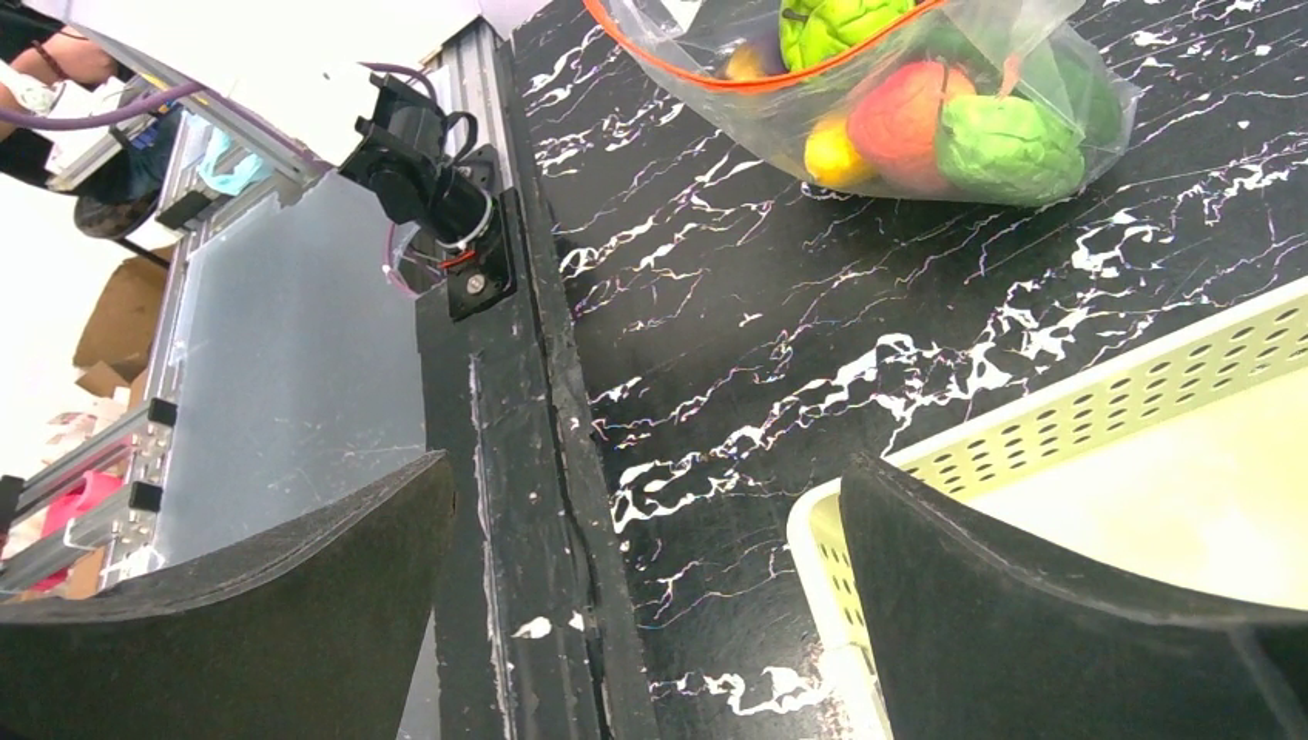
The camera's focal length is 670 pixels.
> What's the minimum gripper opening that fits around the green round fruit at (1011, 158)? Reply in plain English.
Side to side, the width of the green round fruit at (1011, 158) is about 0.071 m.
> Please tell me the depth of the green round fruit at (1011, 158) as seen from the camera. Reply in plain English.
Looking through the camera, the green round fruit at (1011, 158) is about 0.309 m away.
